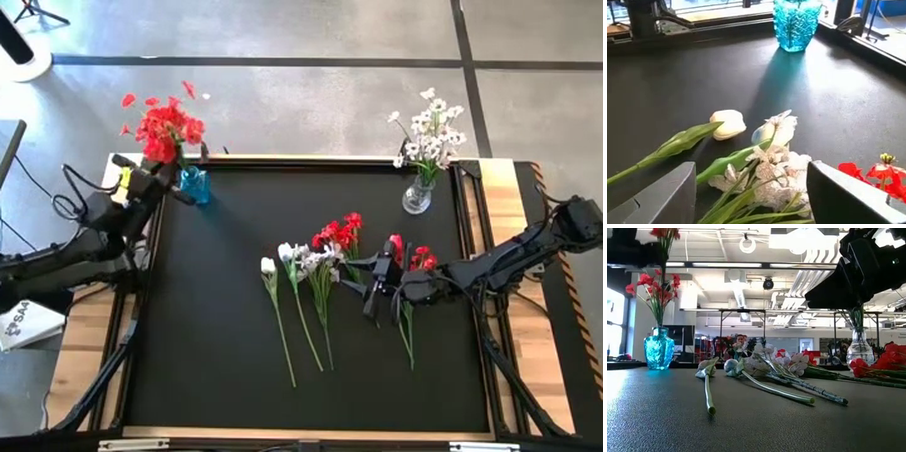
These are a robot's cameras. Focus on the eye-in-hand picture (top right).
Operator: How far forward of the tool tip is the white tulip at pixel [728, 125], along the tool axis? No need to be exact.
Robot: 21 centimetres
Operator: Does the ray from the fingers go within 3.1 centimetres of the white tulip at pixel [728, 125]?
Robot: No
